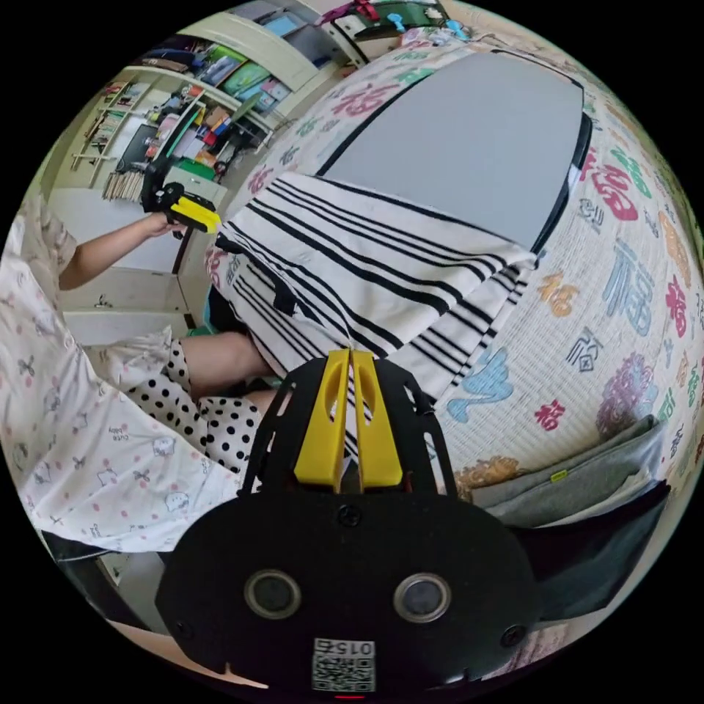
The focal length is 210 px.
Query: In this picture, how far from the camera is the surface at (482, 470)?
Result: I'd say 39.2 cm.
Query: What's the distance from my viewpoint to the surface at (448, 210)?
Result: Roughly 36.5 cm from the viewpoint.
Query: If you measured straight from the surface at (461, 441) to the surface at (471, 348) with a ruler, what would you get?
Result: The distance is about 21.0 cm.
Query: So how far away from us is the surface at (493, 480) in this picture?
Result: Roughly 37.9 cm from the viewpoint.
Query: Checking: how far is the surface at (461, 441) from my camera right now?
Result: Its depth is about 41.7 cm.
